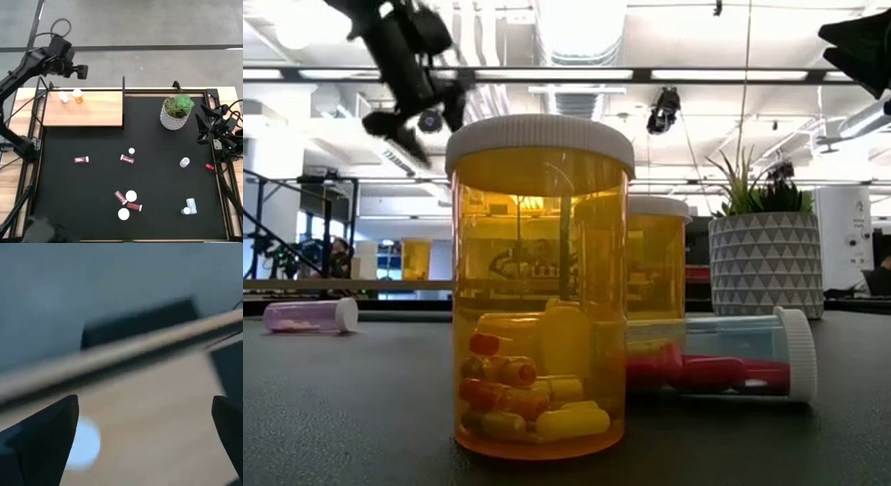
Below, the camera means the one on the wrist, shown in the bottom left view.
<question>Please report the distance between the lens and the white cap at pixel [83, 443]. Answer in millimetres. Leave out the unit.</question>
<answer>215</answer>
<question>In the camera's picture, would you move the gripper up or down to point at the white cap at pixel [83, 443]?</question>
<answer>down</answer>
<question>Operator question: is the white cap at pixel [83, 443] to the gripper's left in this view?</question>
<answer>Yes.</answer>
